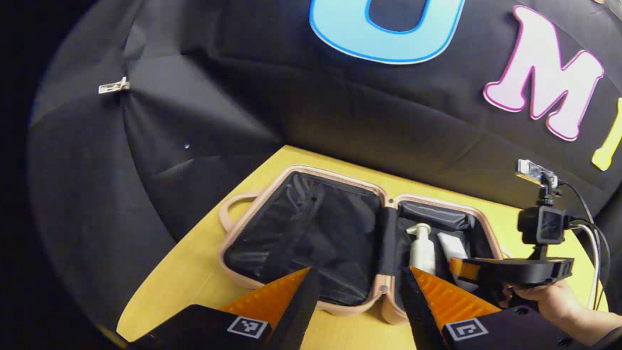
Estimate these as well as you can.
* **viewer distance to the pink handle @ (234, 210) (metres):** 0.44
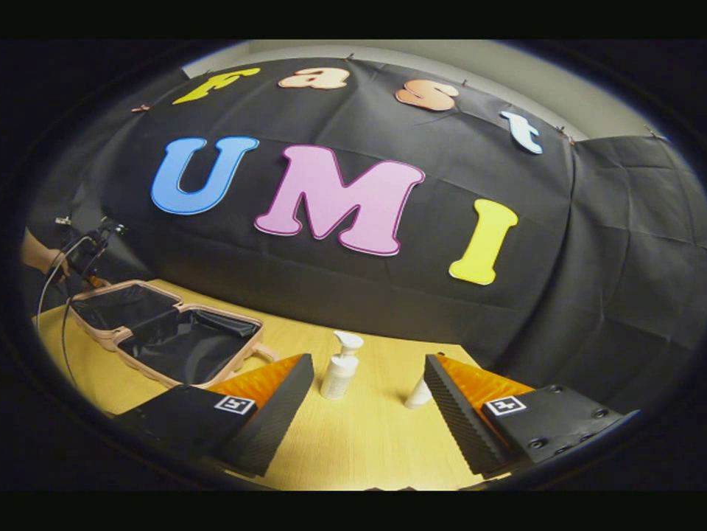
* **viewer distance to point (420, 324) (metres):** 0.66
